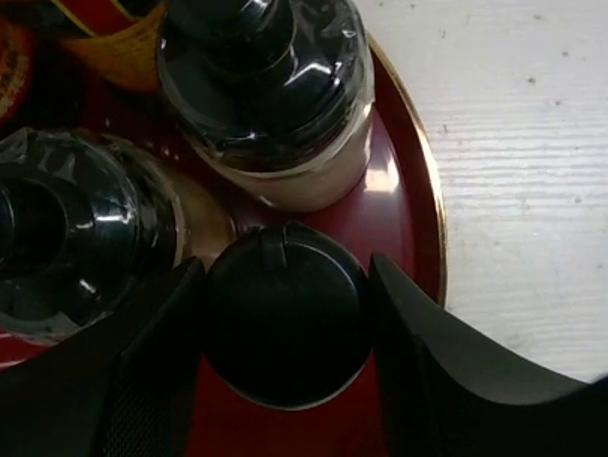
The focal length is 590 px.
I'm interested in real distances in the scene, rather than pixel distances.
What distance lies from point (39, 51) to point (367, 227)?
154 millimetres

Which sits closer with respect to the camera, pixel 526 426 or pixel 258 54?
pixel 526 426

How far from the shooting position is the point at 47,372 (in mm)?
81

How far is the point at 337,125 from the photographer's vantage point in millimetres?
159

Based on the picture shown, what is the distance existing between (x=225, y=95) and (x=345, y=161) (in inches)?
2.32

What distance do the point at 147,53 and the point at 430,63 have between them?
131 mm

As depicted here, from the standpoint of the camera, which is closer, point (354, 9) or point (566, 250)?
point (354, 9)

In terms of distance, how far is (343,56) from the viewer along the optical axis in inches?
5.87

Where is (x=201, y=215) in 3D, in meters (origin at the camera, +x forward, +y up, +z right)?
(0.206, 0.005, -0.036)

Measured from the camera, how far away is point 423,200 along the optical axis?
24.1cm

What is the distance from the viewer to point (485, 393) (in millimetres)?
65

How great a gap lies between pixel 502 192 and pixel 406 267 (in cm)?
5.3

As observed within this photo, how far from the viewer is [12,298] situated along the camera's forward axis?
0.495 feet

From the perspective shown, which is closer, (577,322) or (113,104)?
(577,322)

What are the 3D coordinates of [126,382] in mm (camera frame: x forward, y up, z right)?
(87, -22, -26)

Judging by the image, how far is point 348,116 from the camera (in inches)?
6.35

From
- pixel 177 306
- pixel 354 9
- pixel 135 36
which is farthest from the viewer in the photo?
pixel 135 36

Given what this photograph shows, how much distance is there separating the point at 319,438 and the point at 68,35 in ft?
0.59

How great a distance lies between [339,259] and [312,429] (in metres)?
0.14

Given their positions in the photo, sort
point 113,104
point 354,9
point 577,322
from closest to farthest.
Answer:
1. point 354,9
2. point 577,322
3. point 113,104

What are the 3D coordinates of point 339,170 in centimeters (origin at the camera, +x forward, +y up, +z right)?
(19.9, 2.0, 1.2)

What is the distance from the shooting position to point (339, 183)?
218 mm

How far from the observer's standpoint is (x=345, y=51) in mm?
149
